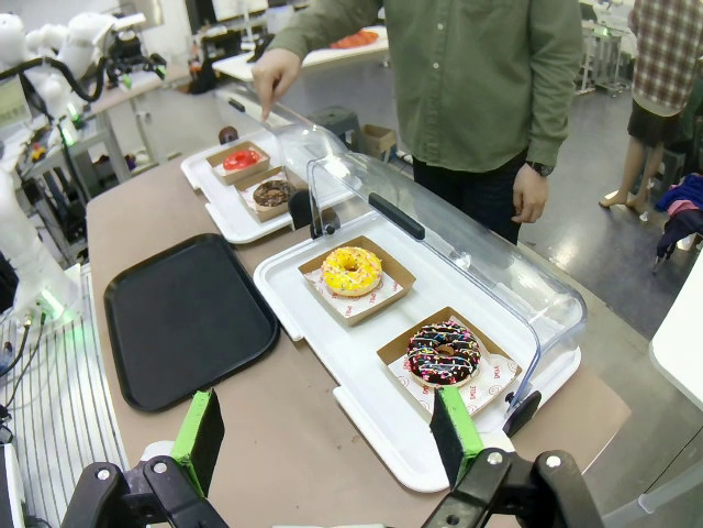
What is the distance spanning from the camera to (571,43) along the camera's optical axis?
534mm

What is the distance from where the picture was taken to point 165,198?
0.91 m

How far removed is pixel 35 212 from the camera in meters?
1.73

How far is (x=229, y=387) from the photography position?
0.52m

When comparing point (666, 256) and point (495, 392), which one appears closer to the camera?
point (495, 392)

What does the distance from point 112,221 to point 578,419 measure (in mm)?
1042

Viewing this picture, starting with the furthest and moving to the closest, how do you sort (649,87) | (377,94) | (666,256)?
1. (377,94)
2. (666,256)
3. (649,87)

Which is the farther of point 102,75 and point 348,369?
point 102,75

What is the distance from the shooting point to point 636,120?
154.2cm

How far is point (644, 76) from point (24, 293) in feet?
8.04

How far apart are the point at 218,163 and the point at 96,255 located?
15.77 inches

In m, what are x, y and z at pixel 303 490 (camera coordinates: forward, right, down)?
(0.407, -0.055, 0.249)

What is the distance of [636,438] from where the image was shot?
1030 millimetres

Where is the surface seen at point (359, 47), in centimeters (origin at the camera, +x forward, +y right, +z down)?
(169.9, 3.6, -107.1)

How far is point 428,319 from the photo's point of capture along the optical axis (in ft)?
1.74

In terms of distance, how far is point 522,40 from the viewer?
0.57 m

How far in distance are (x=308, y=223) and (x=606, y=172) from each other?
2.44 meters

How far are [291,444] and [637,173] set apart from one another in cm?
218.1

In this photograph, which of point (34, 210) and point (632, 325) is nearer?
point (632, 325)

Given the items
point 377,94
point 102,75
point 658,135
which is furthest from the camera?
point 377,94

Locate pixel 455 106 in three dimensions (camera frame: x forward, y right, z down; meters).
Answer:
(0.703, 0.198, -0.318)

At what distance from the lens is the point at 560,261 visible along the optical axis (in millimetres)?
1714

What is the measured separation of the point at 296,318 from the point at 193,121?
316.8cm
